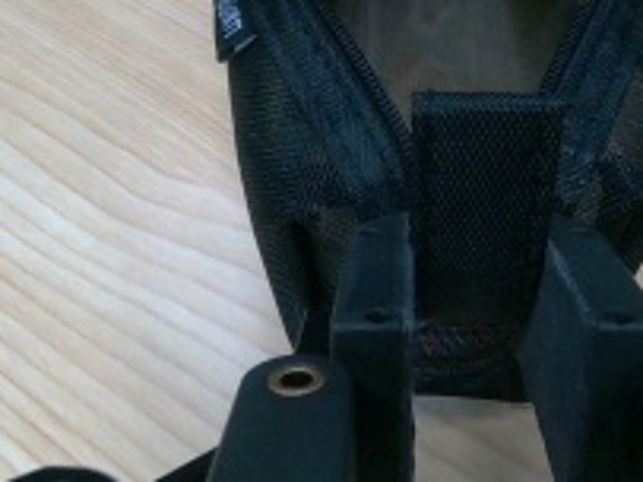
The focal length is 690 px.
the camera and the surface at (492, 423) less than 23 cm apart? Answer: yep
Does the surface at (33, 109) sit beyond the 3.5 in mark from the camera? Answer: yep
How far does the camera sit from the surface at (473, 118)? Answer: 7.9 cm
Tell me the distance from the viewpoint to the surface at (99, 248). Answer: 18.2 cm
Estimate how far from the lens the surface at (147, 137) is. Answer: 20.7 cm
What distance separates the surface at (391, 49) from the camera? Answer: 22.5 cm
